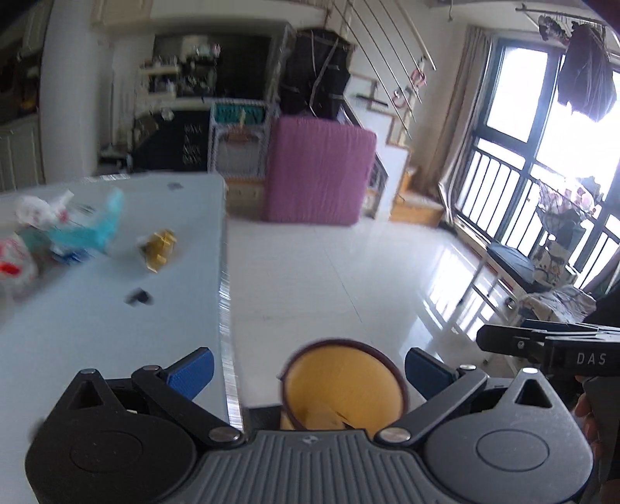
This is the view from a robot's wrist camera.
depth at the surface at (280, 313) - 133.4 centimetres
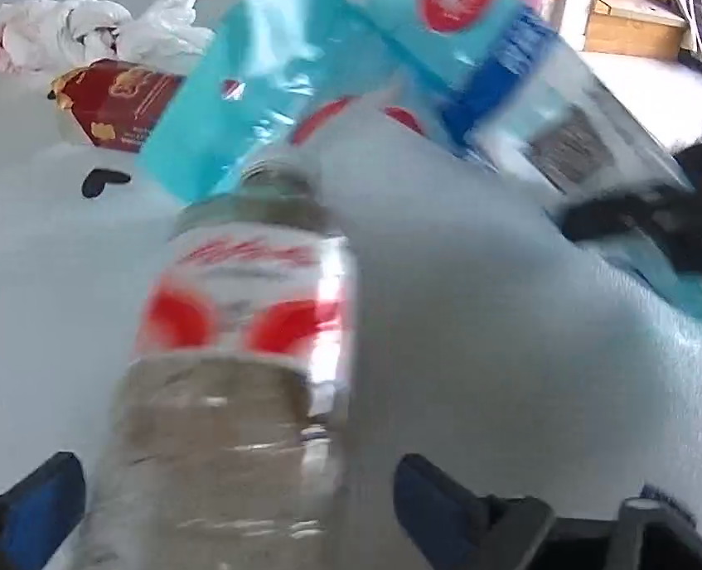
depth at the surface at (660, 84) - 224.4 centimetres
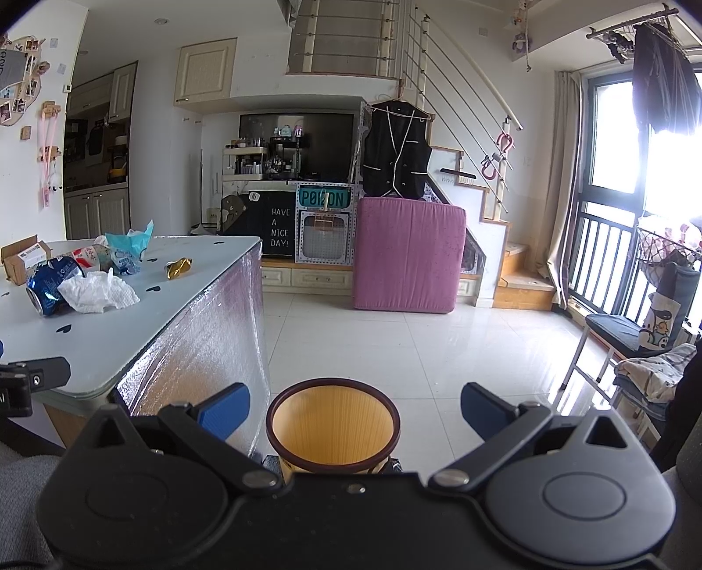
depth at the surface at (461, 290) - 239.9 centimetres
